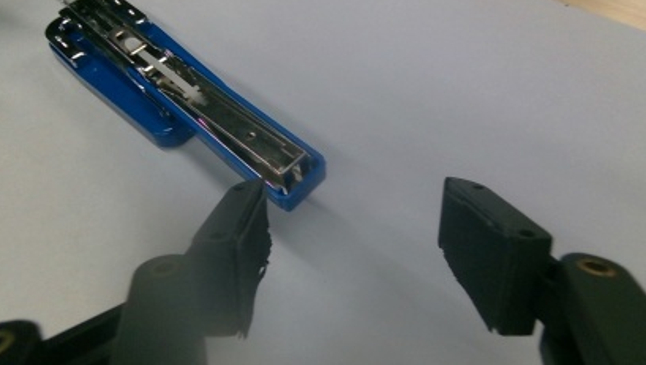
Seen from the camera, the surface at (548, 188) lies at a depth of 0.159 metres.
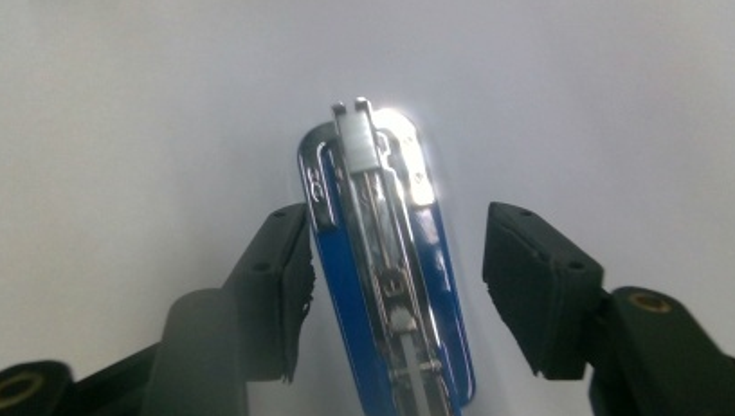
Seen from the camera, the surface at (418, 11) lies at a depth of 0.200 metres.
